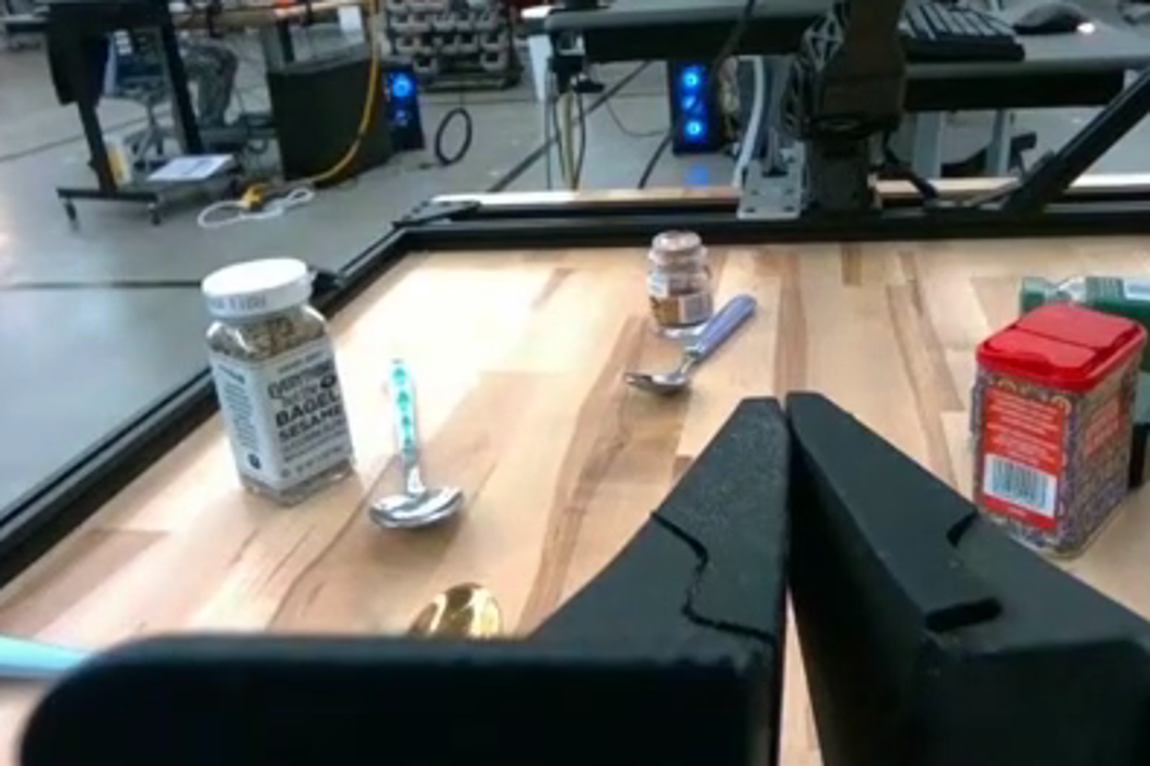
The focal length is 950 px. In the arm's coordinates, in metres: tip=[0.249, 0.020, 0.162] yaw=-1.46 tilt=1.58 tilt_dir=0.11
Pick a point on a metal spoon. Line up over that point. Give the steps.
Metal spoon: at (656, 380)
Where the gripper would land: below the image
Gap right in the image ≈ -0.046 m
Gap up in the image ≈ 0.372 m
Image right, in the arm's axes = (cos(yaw), sin(yaw)) = (cos(-1.46), sin(-1.46)) = (0.111, -0.994)
Image up, in the arm's axes = (-sin(yaw), cos(yaw)) = (0.994, 0.111)
Move = gap right × image right + gap up × image up = -0.046 × (0.111, -0.994) + 0.372 × (0.994, 0.111) = (0.365, 0.087) m
Goal = tip + move = (0.249, 0.020) + (0.365, 0.087) = (0.614, 0.107) m
Length of the move = √(0.365² + 0.087²) = 0.375 m
Already lined up (within 0.02 m)? 0.375 ≥ 0.02, so no
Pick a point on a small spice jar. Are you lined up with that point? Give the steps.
Small spice jar: at (266, 336)
Where the gripper would land: below the image
Gap right in the image ≈ -0.213 m
Gap up in the image ≈ 0.291 m
Image right, in the arm's axes = (cos(yaw), sin(yaw)) = (cos(-1.46), sin(-1.46)) = (0.111, -0.994)
Image up, in the arm's axes = (-sin(yaw), cos(yaw)) = (0.994, 0.111)
Move = gap right × image right + gap up × image up = -0.213 × (0.111, -0.994) + 0.291 × (0.994, 0.111) = (0.266, 0.244) m
Goal = tip + move = (0.249, 0.020) + (0.266, 0.244) = (0.515, 0.264) m
Length of the move = √(0.266² + 0.244²) = 0.361 m
Lined up (within 0.02 m)? 0.361 ≥ 0.02, so no
